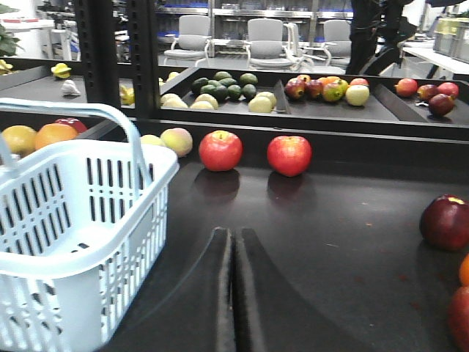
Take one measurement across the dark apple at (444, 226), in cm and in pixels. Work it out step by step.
Actual size ≈ 8.5 cm
Endpoints: (444, 194), (444, 249)
Apparent size = 249 - 194 = 55 px
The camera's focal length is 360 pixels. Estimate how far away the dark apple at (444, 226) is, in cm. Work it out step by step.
Depth = focal length × actual size / apparent size = 360 × 8.5 / 55 = 55.6 cm
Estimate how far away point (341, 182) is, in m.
0.797
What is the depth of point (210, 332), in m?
0.063
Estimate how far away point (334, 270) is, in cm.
52.5
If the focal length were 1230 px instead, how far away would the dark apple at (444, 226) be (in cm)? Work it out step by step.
Depth = focal length × actual size / apparent size = 1230 × 8.5 / 55 = 190.1 cm
